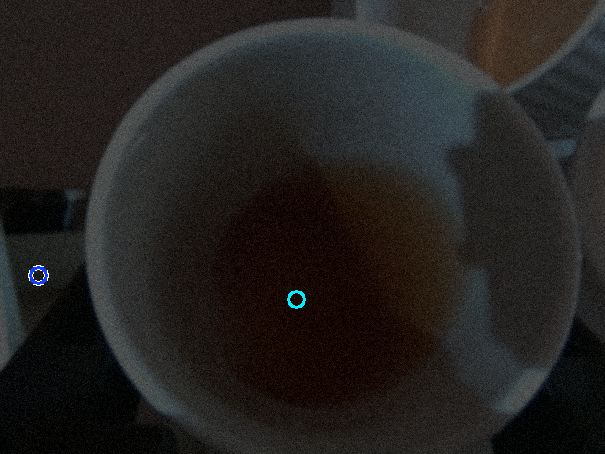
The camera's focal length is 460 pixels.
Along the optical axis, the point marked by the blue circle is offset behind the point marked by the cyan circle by 1574 mm.
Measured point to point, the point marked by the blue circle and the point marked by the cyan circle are 1889 mm apart.
